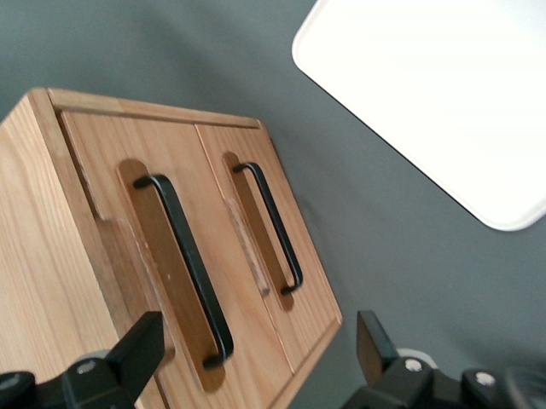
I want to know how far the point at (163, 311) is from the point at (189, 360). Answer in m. Around 0.045 m.
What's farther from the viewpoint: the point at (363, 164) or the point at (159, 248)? The point at (363, 164) sits farther back.
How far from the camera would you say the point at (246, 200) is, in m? I'd say 0.410 m.
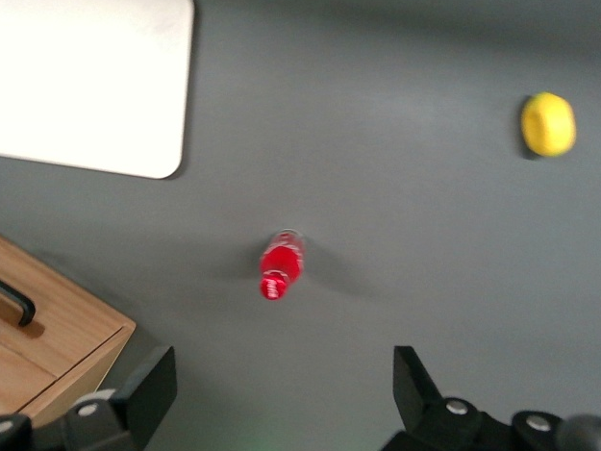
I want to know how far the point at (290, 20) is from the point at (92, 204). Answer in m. Around 0.408 m.
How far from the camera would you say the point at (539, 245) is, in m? I'd say 0.559 m.
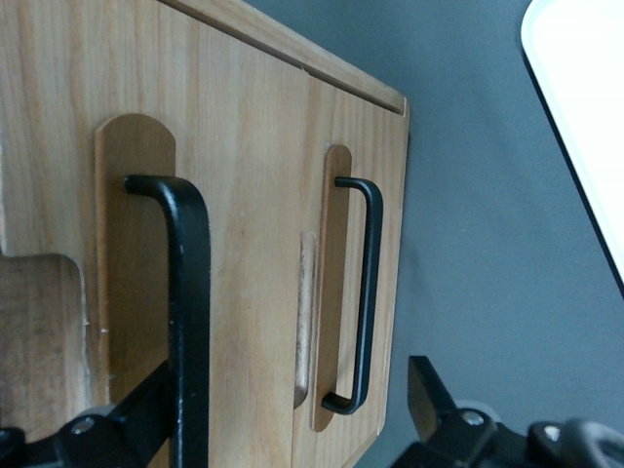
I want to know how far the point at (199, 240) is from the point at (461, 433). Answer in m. Around 0.096 m.
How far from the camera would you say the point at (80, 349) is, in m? I'd say 0.132 m.
